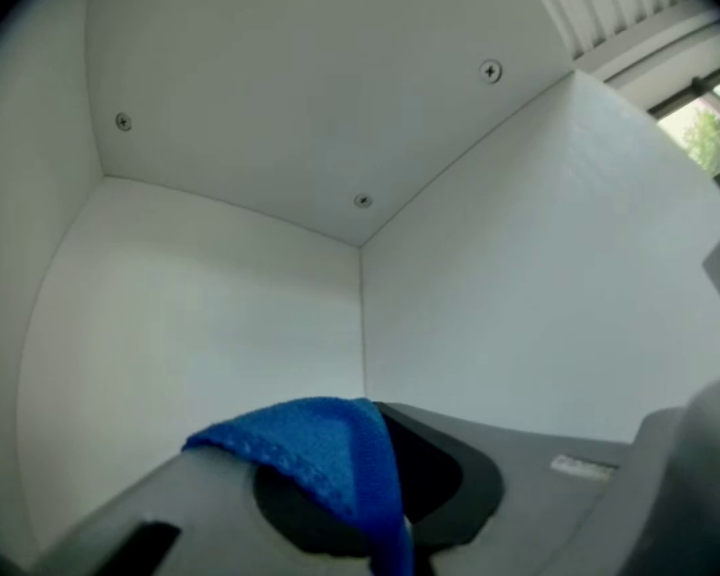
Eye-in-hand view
Question: What's the distance from my viewpoint to the spot at pixel column 533, row 265?
Answer: Roughly 8 cm

Question: Estimate the camera's range to the spot at pixel column 415, row 157.
Answer: Roughly 14 cm

Question: Distance from the spot at pixel column 507, row 371 to the spot at pixel column 415, row 157?
Answer: Roughly 15 cm

Question: Which is the more faraway one, the spot at pixel column 546, row 279 or the spot at pixel column 207, row 163?
Answer: The spot at pixel column 207, row 163

Question: Can you tell how far the spot at pixel column 375, row 420 is from the camera?
Answer: Roughly 8 cm

Question: From the camera, how far is the spot at pixel column 507, row 371?
Answer: Roughly 8 cm

Question: How far is the spot at pixel column 375, row 420 away from the spot at pixel column 546, row 279?
Answer: Roughly 10 cm

